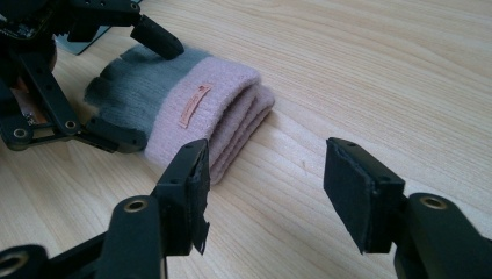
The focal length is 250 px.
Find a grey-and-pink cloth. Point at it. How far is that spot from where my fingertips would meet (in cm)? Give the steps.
Where the fingertips would meet: at (265, 154), depth ≈ 11.2 cm
Grey-and-pink cloth: at (194, 97), depth ≈ 15.5 cm
Forward = object depth - fingertip depth = 15.5 - 11.2 = 4.3 cm
Right of the fingertips ≈ -4.0 cm
Down from the fingertips ≈ -3.2 cm
Straight-line distance = sqrt(forward^2 + right^2 + down^2) = sqrt(4.3^2 + (-4.0)^2 + (-3.2)^2) = 6.7 cm
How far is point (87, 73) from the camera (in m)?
0.26
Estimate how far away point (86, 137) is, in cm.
16.1
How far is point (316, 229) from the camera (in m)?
0.14
